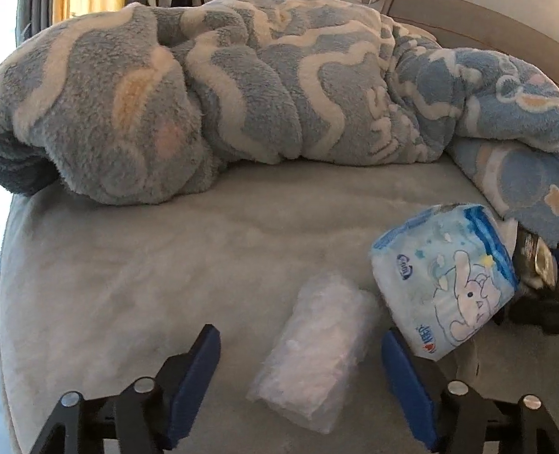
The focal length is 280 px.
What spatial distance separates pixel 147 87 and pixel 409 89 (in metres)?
0.313

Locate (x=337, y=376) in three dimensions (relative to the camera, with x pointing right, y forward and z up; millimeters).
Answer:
(20, 89, -53)

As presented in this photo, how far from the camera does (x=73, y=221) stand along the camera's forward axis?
176mm

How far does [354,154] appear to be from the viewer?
0.261m

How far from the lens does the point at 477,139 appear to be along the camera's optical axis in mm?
291

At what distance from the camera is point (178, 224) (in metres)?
0.186

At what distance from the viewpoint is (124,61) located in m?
0.124

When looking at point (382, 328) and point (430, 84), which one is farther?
point (430, 84)

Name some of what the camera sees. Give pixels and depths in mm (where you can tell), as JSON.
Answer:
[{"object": "rumpled blue-and-cream fleece blanket", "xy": [233, 91], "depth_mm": 187}, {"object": "grey bed sheet", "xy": [142, 275], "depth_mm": 145}, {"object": "crumpled clear plastic bag", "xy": [317, 351]}, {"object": "black pack", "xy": [533, 256], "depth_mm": 108}, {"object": "light-blue diaper pack", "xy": [441, 275], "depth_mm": 104}]

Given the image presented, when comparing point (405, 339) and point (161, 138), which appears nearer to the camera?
point (405, 339)

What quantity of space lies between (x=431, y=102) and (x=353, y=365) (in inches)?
13.00

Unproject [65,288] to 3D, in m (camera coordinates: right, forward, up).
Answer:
(-0.129, 0.131, -0.032)

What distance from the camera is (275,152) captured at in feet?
0.774

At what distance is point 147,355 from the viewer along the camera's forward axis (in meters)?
0.108

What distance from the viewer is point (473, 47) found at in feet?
3.629

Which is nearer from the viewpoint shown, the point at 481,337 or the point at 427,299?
the point at 427,299

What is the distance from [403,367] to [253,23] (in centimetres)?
28.7

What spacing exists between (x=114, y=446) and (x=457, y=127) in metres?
0.439
